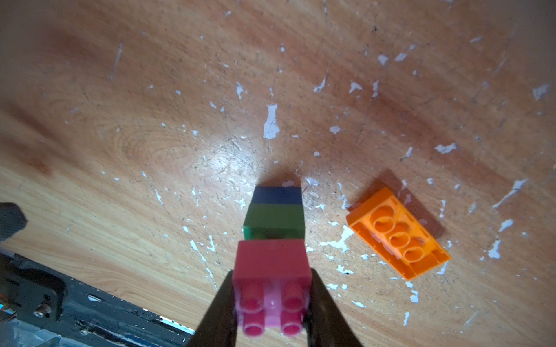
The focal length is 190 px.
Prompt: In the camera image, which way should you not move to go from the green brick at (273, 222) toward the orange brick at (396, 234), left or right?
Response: left

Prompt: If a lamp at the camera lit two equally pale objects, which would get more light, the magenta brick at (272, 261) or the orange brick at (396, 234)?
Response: the magenta brick

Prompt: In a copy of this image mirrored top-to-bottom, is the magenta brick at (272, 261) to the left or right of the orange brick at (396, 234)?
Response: left

